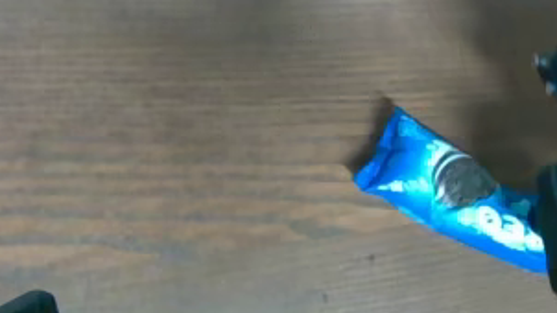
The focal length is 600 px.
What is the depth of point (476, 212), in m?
0.353
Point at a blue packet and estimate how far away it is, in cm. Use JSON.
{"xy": [419, 172], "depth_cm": 36.1}
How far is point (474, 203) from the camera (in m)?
0.354
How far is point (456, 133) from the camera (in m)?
0.419
